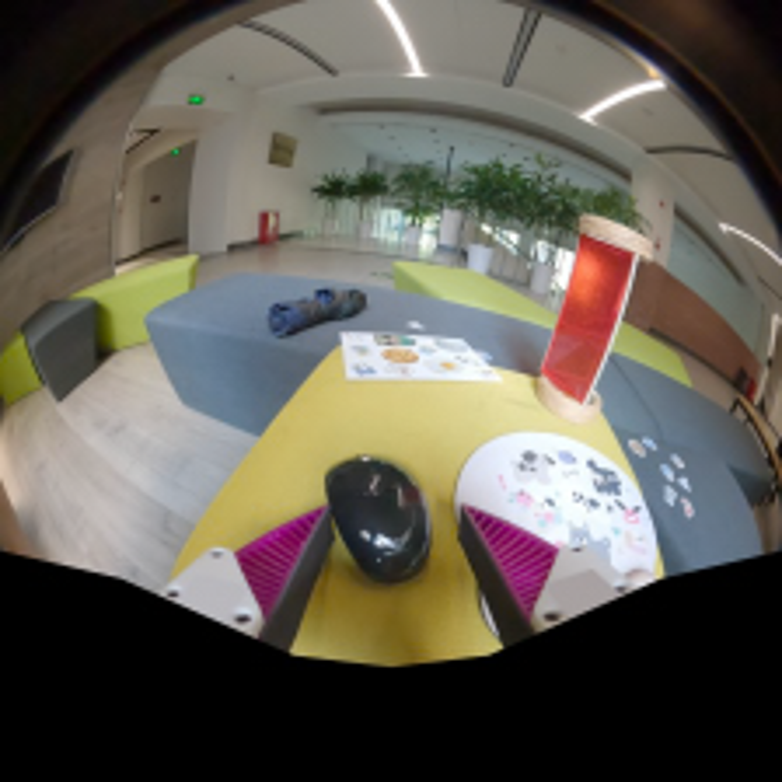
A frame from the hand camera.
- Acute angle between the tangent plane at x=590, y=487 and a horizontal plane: 1 degree
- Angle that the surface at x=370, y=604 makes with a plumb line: 90 degrees
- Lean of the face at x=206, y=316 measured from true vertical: 88 degrees
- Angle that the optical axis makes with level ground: 33 degrees
